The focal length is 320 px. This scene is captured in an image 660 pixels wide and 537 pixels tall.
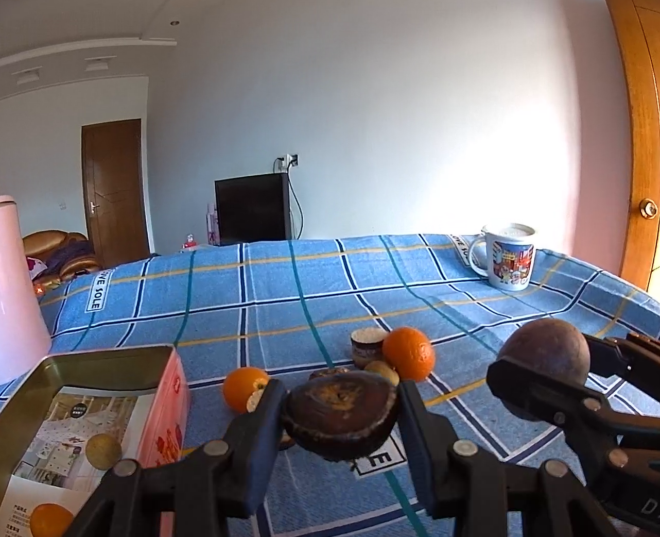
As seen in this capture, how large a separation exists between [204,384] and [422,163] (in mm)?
1300

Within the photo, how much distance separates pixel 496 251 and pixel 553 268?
0.123m

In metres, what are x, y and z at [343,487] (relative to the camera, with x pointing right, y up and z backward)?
(0.007, -0.122, -0.146)

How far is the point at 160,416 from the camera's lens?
0.501ft

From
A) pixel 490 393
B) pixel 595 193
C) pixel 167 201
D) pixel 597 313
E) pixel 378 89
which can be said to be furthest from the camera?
pixel 167 201

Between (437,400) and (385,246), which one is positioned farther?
(385,246)

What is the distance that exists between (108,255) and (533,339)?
457.3cm

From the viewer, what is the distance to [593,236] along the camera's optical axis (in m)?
0.832

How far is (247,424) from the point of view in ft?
0.277

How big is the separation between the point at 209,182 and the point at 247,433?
9.128 ft

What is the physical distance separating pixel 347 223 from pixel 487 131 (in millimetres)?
849

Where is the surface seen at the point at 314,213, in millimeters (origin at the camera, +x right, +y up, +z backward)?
(-90, 317, -1782)

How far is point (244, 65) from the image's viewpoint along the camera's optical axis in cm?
193.8

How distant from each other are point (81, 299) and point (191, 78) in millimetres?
3062

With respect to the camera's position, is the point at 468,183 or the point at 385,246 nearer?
the point at 385,246

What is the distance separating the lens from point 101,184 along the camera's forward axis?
325.3cm

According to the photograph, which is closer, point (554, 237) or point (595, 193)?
point (595, 193)

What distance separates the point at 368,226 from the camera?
5.104 ft

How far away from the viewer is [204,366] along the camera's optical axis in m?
0.268

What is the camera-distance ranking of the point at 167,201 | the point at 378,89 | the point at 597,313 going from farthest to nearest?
the point at 167,201 → the point at 378,89 → the point at 597,313

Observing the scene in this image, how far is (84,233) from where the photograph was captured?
3156 millimetres

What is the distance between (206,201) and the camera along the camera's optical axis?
2.620m

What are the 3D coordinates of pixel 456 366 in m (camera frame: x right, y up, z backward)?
(0.115, -0.087, -0.259)
